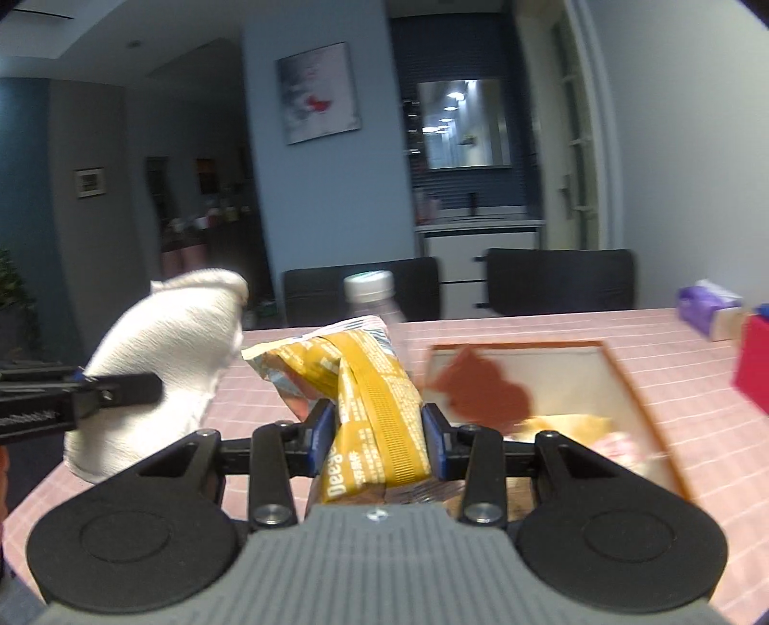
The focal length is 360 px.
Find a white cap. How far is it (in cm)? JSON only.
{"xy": [366, 287], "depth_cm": 30.9}
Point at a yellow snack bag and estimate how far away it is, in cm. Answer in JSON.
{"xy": [348, 363], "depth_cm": 14.6}
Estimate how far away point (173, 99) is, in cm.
246.8
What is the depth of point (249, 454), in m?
0.085
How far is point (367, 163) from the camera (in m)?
1.931
